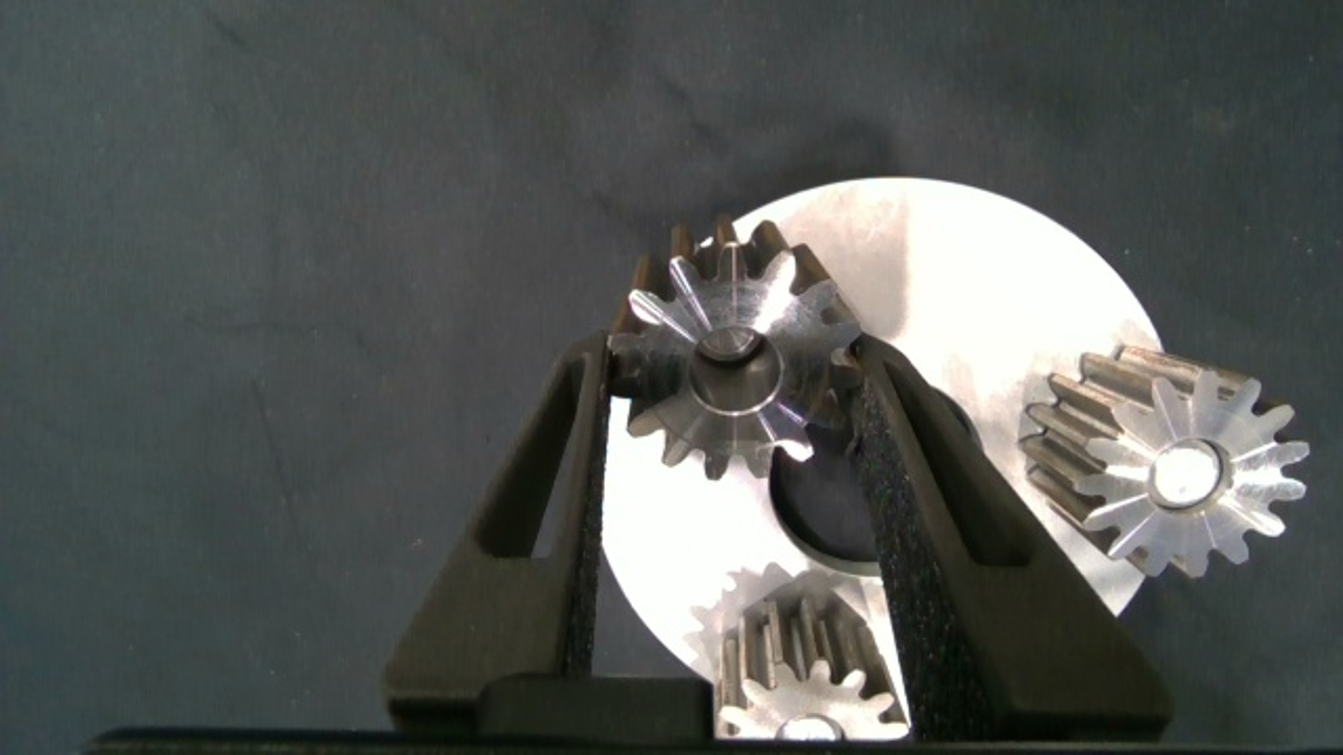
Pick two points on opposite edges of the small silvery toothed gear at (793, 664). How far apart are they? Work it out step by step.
Actual span: about 3.8 cm
Opposite edges: (720, 664), (884, 664)
Apparent span = 884 - 720 = 164 px
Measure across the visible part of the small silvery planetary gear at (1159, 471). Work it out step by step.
Actual span: about 3.8 cm
Opposite edges: (1134, 562), (1190, 362)
Apparent span = sqrt((1190 - 1134)^2 + (562 - 362)^2) = 208 px
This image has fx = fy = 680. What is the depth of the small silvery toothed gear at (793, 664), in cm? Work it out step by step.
Distance = focal length * actual span / apparent span = 680 * 3.8 / 164 = 15.8 cm
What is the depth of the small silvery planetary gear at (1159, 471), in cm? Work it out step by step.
Distance = focal length * actual span / apparent span = 680 * 3.8 / 208 = 12.4 cm
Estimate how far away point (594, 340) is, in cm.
11.6
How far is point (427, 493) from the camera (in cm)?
17.3
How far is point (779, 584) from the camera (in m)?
0.167
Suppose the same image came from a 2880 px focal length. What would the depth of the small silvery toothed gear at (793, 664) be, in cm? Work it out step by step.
Distance = focal length * actual span / apparent span = 2880 * 3.8 / 164 = 66.7 cm
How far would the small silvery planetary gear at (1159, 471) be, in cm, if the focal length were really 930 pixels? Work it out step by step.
Distance = focal length * actual span / apparent span = 930 * 3.8 / 208 = 17.0 cm
